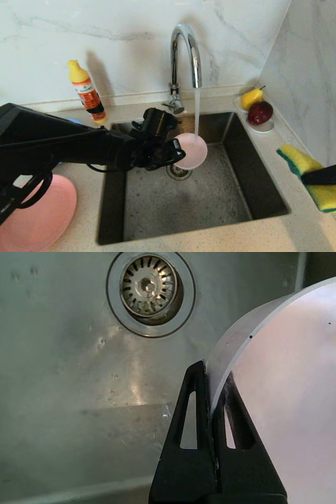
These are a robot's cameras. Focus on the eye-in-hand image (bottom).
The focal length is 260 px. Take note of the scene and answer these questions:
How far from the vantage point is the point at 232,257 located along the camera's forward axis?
0.359m

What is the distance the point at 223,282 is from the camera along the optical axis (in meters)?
0.363

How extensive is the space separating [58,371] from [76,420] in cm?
6.5

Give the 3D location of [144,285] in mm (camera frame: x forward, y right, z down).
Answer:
(324, -28, -114)

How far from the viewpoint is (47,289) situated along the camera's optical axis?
287 millimetres

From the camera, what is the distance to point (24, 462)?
0.319 meters

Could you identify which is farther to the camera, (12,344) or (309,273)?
(309,273)

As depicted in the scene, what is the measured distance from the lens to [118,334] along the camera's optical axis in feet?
1.072

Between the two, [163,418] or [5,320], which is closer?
[5,320]

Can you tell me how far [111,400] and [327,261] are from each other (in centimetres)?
36.3

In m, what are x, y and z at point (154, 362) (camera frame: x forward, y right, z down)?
(0.353, -0.017, -0.021)

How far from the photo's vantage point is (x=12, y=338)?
28.6cm

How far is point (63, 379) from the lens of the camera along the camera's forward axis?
0.314 metres

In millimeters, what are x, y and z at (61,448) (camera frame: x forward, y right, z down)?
(331, -134, 88)

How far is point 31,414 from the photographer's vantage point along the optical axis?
1.017 ft

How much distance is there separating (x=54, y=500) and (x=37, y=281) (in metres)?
0.266

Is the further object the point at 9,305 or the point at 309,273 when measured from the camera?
the point at 309,273

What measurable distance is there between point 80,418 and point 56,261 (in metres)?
0.183

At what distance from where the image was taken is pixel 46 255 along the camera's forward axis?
0.279 metres

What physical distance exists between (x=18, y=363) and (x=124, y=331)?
0.125 metres

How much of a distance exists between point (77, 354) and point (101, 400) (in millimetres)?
65
